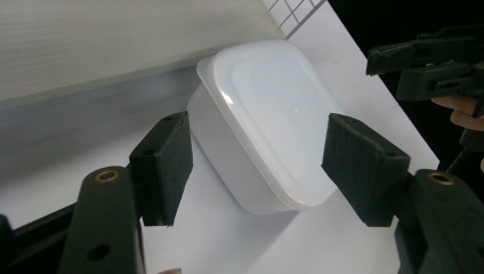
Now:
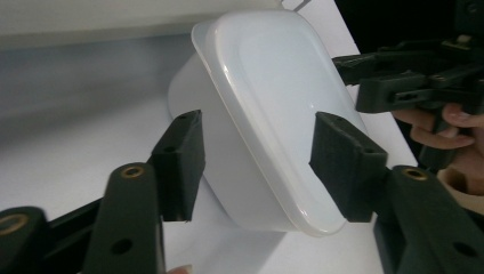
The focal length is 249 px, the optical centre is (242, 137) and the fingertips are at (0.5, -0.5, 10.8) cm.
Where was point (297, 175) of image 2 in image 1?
[284, 167]
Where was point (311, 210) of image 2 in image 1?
[296, 190]
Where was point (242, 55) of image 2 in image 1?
[235, 77]
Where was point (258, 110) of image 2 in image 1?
[249, 116]
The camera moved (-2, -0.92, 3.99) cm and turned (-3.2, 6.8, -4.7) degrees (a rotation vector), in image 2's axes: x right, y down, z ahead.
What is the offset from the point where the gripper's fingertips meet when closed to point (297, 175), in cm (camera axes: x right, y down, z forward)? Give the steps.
Match in image 1: (284, 167)
Lens distortion: small
Without the rotation = (284, 167) rotated by (3.2, -6.8, 4.7) degrees = (252, 155)
Parallax in x = 252 - 297 = -45 px
Pixels from centre = 252 - 242 = 10 px
Depth = (focal length * move right - pixels from centre * move ahead) / parallax = (249 * (-2) - 10 * 3.99) / (-45) = (-498 - 39.9) / (-45) = -537.9 / (-45) = 12.0 cm
Right of the camera = (x - centre x) * depth / focal length = (297 - 242) * 12.0 / 249 = 2.7 cm
Down from the camera = (y - centre y) * depth / focal length = (175 - 137) * 12.0 / 249 = 1.8 cm
From the fingertips = (right, down, depth) - fingertips = (2.7, 1.8, 12.0) - (0.5, -0.5, 10.8) = (2.2, 2.3, 1.2) cm
Would closing now pinch that exact spot? no
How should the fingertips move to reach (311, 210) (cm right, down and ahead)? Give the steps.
Match in image 1: (296, 190)
Lens distortion: small
Without the rotation = (296, 190) rotated by (3.2, -6.8, 4.7) degrees = (262, 178)
Parallax in x = 262 - 311 = -49 px
Pixels from centre = 262 - 242 = 20 px
Depth = (focal length * move right - pixels from centre * move ahead) / parallax = (249 * (-2) - 20 * 3.99) / (-49) = (-498 - 79.8) / (-49) = -577.8 / (-49) = 11.8 cm
Right of the camera = (x - centre x) * depth / focal length = (311 - 242) * 11.8 / 249 = 3.3 cm
Down from the camera = (y - centre y) * depth / focal length = (210 - 137) * 11.8 / 249 = 3.5 cm
From the fingertips = (right, down, depth) - fingertips = (3.3, 3.5, 11.8) - (0.5, -0.5, 10.8) = (2.8, 4.0, 1.0) cm
Would closing now pinch that exact spot? no
